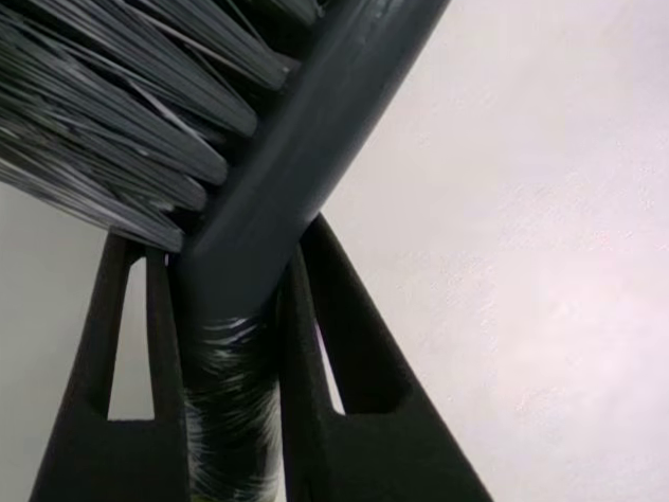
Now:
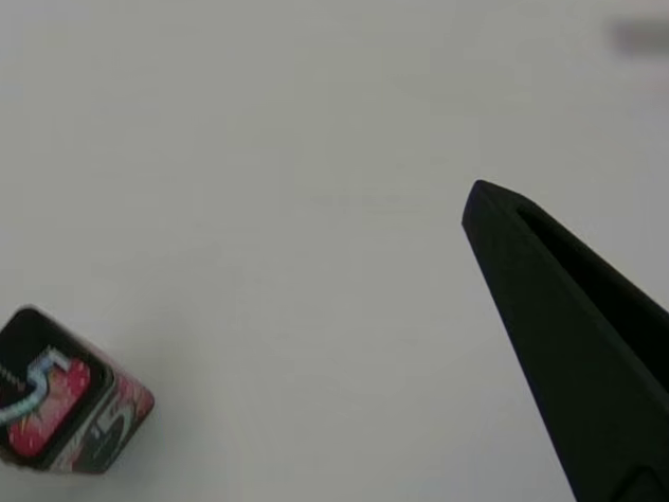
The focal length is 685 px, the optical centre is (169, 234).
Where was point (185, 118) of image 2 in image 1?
out of view
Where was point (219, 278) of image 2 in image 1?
out of view
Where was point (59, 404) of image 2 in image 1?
out of view
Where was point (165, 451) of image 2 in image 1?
out of view
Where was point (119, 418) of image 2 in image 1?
out of view
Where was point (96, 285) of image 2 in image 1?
out of view
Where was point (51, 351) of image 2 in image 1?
out of view
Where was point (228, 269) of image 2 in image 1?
out of view
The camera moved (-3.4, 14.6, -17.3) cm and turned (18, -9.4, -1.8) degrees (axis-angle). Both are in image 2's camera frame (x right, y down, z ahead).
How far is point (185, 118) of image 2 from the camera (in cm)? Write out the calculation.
Match in image 1: out of view, so can't triangulate
Depth by eye ~ 34.4 cm
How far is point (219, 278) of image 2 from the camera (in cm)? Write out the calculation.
Match in image 1: out of view, so can't triangulate
Depth by eye ~ 30.8 cm
